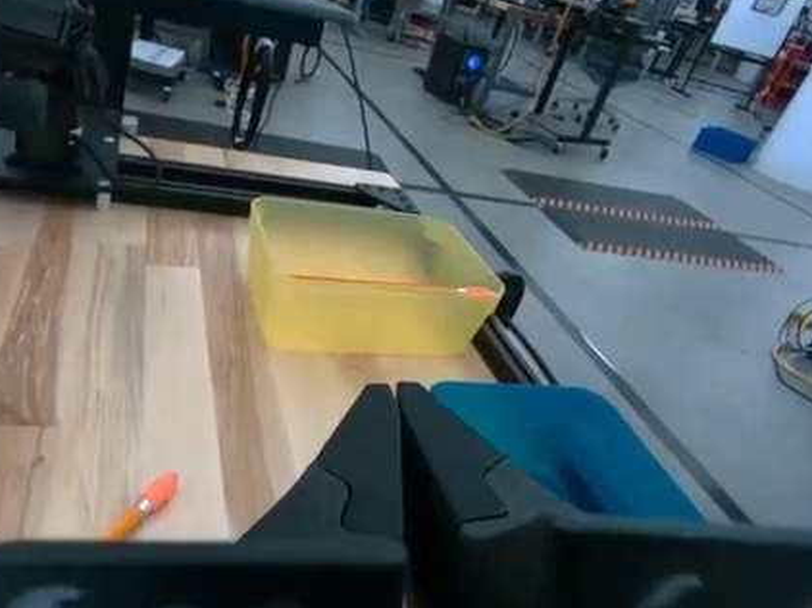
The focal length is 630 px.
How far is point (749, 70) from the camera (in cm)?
628.8
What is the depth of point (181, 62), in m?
3.66
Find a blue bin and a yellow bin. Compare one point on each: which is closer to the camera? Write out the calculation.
Blue bin: at (722, 145), depth ≈ 547.2 cm
Yellow bin: at (351, 262), depth ≈ 57.0 cm
Compare the depths: 57.0 < 547.2
Closer to the camera: yellow bin
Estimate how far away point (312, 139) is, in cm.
347.7
